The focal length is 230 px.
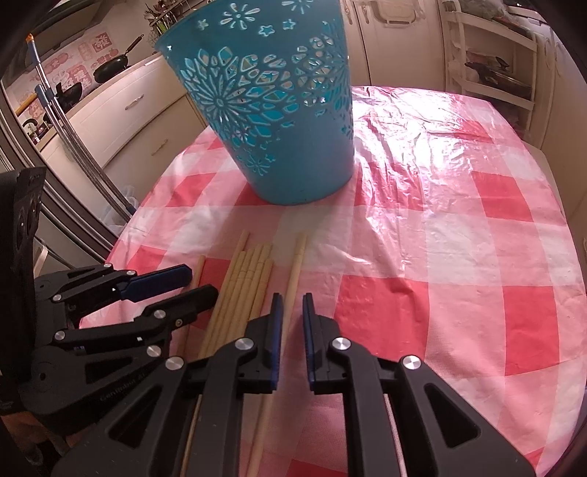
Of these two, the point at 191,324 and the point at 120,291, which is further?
the point at 191,324

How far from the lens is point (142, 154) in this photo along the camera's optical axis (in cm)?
95.5

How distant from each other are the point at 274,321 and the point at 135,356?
0.217 ft

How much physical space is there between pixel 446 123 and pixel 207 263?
0.300m

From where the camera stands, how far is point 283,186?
0.165m

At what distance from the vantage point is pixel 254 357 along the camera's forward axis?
0.249 feet

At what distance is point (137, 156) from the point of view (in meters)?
0.928

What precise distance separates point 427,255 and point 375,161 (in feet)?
0.339

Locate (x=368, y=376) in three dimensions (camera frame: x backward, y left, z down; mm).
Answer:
(-60, -24, 42)

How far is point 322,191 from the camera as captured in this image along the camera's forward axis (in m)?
0.172

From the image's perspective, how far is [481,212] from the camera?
0.126m

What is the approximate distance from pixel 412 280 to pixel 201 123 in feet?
5.344

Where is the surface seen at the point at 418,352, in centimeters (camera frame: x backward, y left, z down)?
(-9.5, -6.5, 5.6)

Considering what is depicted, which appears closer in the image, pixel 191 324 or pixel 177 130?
pixel 191 324

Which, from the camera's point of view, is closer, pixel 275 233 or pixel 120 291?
pixel 120 291

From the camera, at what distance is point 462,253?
11.6 cm

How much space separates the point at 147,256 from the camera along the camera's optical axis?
0.201 metres
